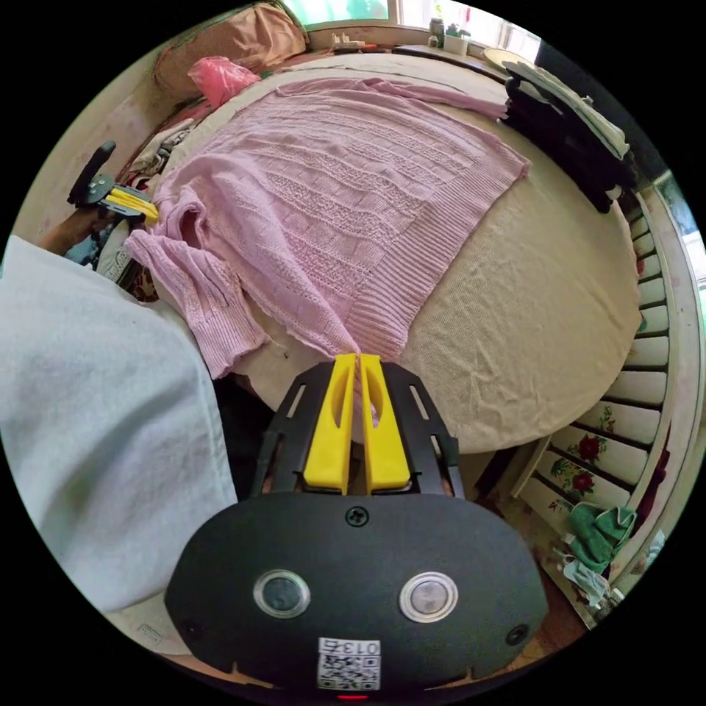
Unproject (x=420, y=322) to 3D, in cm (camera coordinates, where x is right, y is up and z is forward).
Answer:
(5.9, 3.4, 18.1)

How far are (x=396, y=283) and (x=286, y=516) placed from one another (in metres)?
0.179

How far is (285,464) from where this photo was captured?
0.203 feet

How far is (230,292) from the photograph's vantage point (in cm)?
18.2

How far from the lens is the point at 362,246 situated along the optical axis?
0.583 feet

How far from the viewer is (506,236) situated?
172 mm

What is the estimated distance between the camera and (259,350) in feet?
0.641

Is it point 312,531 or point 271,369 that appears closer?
point 312,531

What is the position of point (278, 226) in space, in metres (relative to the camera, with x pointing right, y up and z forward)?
(-0.078, 0.135, 0.177)

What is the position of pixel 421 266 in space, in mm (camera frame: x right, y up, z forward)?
(62, 86, 175)

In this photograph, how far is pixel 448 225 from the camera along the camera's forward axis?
17.0 centimetres

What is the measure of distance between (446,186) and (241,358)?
11.55 inches

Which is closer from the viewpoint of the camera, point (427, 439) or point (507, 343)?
point (427, 439)

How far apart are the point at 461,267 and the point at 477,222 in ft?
0.209

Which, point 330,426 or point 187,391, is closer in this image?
point 330,426

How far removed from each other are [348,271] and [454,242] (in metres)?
0.109

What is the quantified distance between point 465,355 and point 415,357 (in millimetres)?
49

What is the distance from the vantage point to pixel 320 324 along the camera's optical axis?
17.1cm

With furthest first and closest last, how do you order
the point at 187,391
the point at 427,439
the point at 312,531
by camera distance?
the point at 187,391, the point at 427,439, the point at 312,531

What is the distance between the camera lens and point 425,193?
170mm

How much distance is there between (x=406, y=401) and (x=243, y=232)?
0.217 m

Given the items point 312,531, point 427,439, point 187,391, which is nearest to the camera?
point 312,531

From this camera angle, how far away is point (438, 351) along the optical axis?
0.590 feet
